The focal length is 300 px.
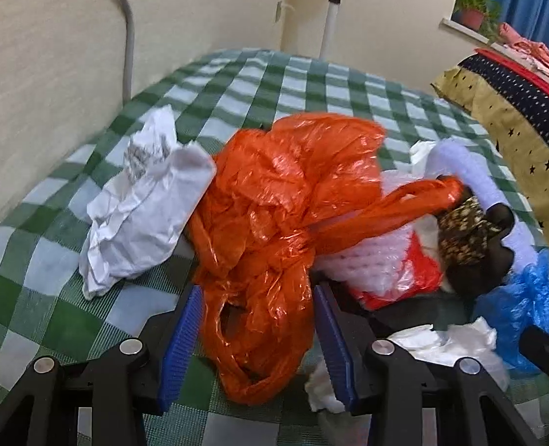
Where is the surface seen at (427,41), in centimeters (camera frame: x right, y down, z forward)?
(74.3, -85.6, 112.5)

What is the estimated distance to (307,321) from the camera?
11.5cm

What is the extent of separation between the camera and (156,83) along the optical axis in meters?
0.294

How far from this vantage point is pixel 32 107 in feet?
0.505

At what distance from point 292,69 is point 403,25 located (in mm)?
1140

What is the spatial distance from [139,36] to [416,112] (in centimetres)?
36.6

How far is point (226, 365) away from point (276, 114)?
25.5 cm

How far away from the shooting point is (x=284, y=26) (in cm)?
121.1

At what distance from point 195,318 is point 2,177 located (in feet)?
0.572

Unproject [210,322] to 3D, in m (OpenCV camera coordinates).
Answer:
(-0.027, 0.043, 0.125)

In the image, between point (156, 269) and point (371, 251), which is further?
point (156, 269)

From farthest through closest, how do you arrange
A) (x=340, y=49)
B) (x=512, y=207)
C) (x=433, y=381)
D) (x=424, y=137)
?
(x=340, y=49), (x=424, y=137), (x=512, y=207), (x=433, y=381)

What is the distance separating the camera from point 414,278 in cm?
13.5

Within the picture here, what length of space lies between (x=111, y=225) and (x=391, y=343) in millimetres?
114

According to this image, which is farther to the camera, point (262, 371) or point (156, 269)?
point (156, 269)

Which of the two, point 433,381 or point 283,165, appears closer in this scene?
point 433,381

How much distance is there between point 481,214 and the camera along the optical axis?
15.8cm

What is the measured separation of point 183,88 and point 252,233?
250 mm

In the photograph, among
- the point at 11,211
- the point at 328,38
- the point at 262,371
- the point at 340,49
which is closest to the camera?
the point at 262,371

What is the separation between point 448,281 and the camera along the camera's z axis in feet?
0.572

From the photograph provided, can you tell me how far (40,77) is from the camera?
0.494ft

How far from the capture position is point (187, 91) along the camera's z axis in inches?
11.60

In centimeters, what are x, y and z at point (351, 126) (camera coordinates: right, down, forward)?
(3.6, -4.5, 13.4)
